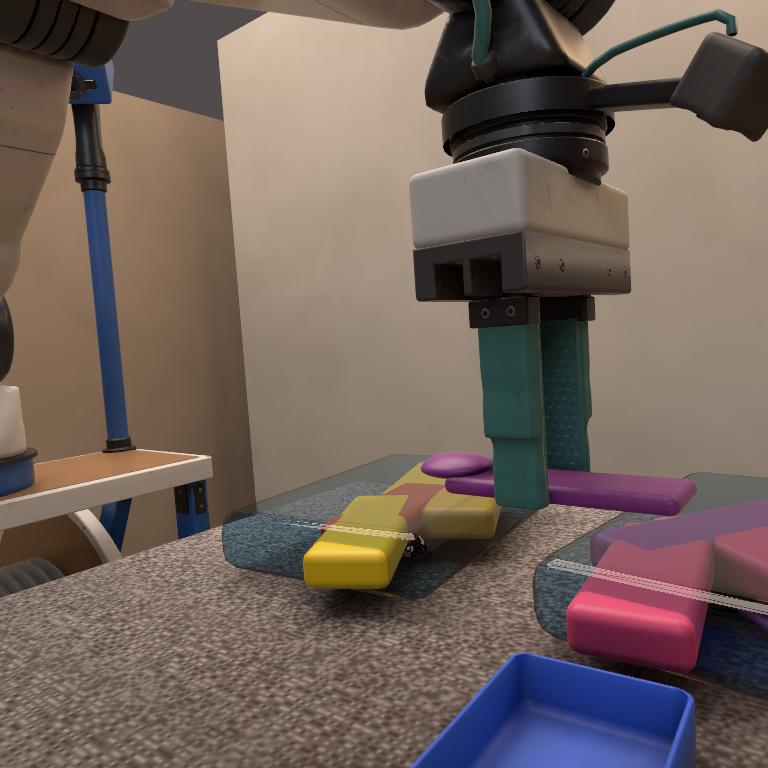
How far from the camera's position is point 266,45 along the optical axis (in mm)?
1876

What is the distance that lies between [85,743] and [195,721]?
6.3 cm

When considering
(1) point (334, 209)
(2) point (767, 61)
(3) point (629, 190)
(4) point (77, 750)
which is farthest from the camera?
(1) point (334, 209)

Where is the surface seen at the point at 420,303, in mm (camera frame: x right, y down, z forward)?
(93, -204, 1623)

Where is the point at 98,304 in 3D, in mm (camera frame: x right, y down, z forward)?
(-444, -124, 996)

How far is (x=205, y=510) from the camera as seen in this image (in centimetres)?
92.3

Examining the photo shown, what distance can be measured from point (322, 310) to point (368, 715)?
151.5cm

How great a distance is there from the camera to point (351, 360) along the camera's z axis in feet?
5.865

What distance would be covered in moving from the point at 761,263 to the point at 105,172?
44.57 inches

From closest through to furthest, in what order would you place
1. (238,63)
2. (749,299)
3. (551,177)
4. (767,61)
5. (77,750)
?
(767,61)
(551,177)
(77,750)
(749,299)
(238,63)

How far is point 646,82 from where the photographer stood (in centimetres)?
22.0

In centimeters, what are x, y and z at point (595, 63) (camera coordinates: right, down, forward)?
(7.9, -11.9, 23.8)

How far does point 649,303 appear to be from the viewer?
1.278 meters

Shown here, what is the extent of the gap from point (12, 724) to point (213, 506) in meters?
1.881

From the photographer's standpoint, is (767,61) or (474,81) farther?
(474,81)

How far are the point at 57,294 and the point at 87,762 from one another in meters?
1.723

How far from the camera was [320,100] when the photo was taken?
1767 millimetres

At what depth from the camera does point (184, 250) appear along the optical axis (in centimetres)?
216.2

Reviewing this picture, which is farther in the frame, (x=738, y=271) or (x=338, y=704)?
(x=738, y=271)

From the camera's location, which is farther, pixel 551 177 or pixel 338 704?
pixel 338 704

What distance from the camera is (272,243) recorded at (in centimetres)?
194.1

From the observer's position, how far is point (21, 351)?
175.7 centimetres

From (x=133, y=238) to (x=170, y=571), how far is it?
1.598m
